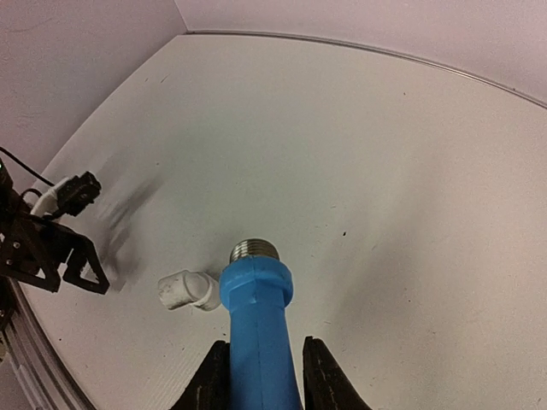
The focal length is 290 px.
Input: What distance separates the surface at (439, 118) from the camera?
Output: 359 millimetres
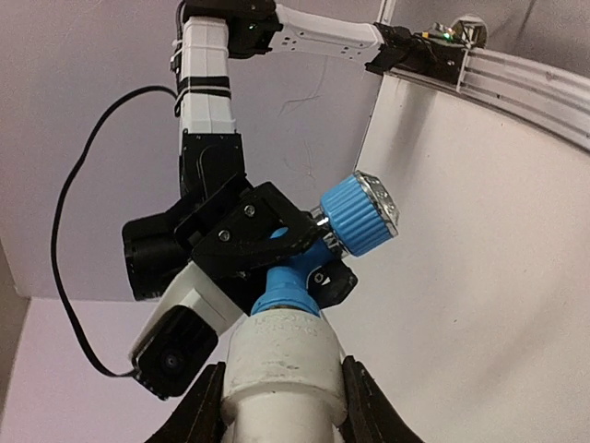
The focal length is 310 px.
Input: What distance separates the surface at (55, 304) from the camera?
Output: 740 millimetres
